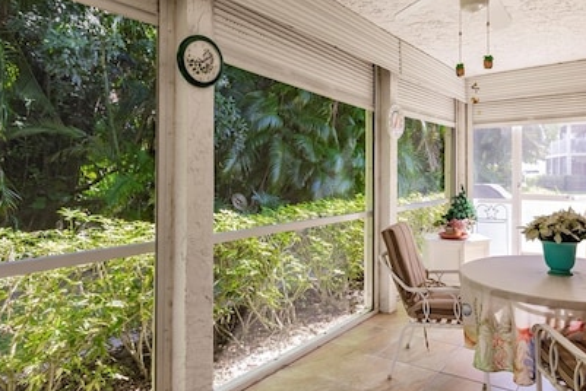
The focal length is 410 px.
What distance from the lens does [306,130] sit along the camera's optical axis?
3.12 metres

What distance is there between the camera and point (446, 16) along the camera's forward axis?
3009 millimetres

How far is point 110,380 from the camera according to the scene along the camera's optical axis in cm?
215

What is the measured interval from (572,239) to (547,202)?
302 centimetres

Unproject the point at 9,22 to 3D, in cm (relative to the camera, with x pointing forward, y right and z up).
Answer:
(174, -110, 69)

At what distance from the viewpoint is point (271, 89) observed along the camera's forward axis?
278 centimetres

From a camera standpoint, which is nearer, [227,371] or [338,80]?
[227,371]

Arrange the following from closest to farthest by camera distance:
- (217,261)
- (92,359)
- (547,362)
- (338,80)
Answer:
(547,362), (92,359), (217,261), (338,80)

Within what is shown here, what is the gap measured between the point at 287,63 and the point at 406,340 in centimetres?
227

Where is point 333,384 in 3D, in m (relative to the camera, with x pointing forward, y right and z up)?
(2.58, 0.27, -1.16)

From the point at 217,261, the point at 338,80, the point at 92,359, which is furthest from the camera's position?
the point at 338,80

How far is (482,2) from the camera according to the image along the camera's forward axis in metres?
1.95

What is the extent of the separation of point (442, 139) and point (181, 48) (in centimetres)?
363

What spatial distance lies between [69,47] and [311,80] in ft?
5.19

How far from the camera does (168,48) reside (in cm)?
217

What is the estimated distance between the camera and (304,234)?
316 cm

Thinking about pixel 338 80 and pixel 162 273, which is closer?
pixel 162 273

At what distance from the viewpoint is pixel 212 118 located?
7.49 ft

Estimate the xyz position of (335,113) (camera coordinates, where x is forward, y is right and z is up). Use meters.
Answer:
(3.38, 0.37, 0.71)

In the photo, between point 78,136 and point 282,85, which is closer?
point 78,136

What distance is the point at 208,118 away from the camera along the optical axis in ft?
7.39

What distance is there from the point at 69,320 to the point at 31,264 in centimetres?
33

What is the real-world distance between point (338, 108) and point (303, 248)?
1213mm
